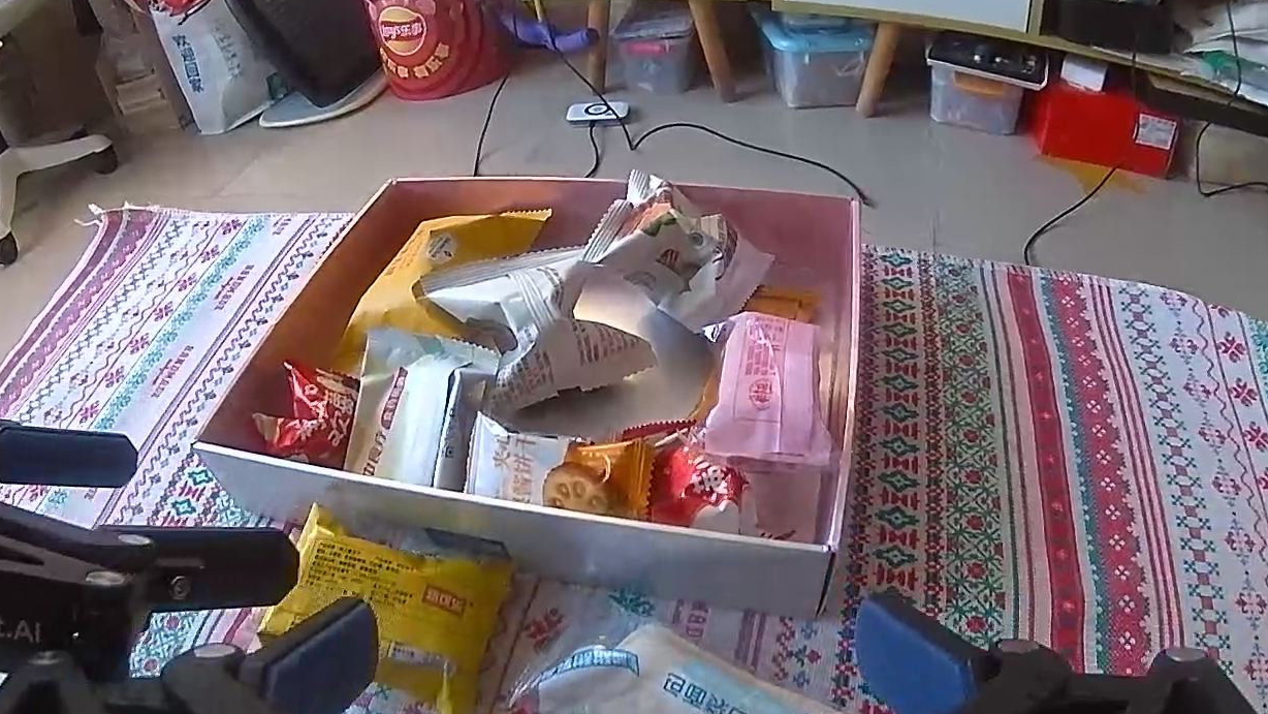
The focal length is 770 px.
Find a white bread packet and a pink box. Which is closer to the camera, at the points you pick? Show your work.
White bread packet: at (516, 303), depth ≈ 30.1 cm
Pink box: at (815, 238), depth ≈ 36.1 cm
Compare the depths: 30.1 < 36.1
Closer to the camera: white bread packet
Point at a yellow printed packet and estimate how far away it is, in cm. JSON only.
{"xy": [436, 607], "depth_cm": 24.2}
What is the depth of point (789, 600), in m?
0.25
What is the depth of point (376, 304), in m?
0.34
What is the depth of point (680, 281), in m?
0.34
